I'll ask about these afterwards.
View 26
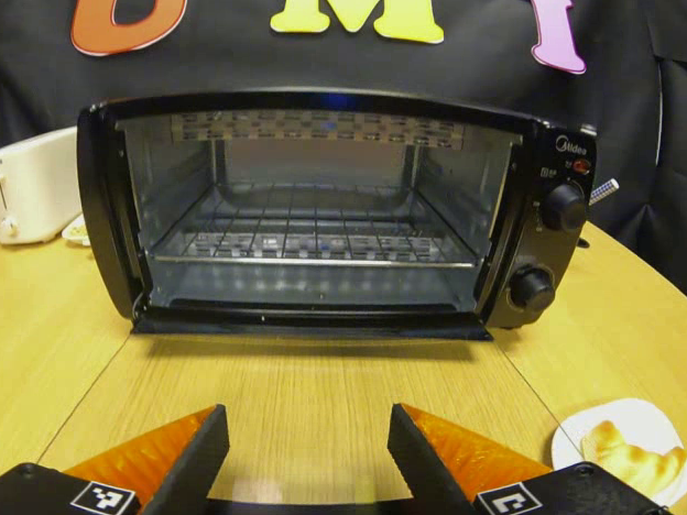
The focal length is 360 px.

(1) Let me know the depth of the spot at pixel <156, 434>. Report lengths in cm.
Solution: Somewhere near 10.3 cm.
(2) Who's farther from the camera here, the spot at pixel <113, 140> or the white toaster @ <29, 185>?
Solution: The more distant is the white toaster @ <29, 185>.
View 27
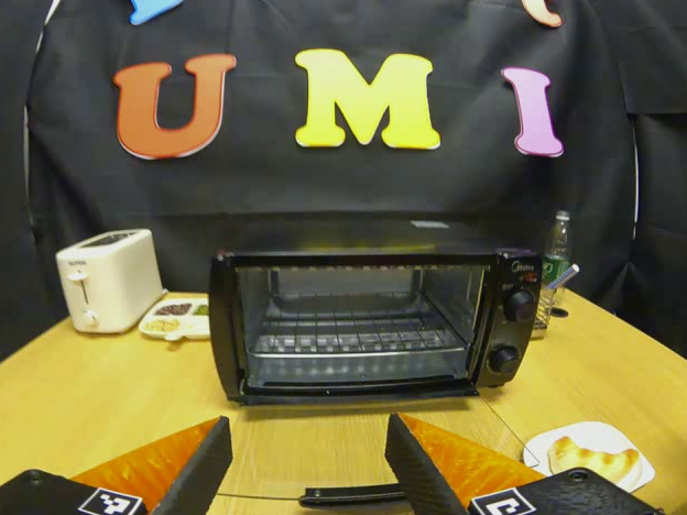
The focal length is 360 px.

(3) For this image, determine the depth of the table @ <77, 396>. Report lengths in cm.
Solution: Depth: 31.3 cm.
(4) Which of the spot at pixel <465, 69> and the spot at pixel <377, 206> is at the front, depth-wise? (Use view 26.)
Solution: The closer one is the spot at pixel <377, 206>.
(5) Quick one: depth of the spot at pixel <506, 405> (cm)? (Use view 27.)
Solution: Its depth is about 35.2 cm.
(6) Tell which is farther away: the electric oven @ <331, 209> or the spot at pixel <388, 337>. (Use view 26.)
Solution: The farther one is the electric oven @ <331, 209>.
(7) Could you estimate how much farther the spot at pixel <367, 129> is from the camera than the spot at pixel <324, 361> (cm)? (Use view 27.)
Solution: Looks like 40.9 cm.
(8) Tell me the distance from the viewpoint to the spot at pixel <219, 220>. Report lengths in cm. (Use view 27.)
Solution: That's 76.2 cm.
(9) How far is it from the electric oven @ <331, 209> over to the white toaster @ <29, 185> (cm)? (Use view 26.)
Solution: That's roughly 40.6 cm.
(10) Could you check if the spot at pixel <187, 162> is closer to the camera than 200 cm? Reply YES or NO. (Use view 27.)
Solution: YES
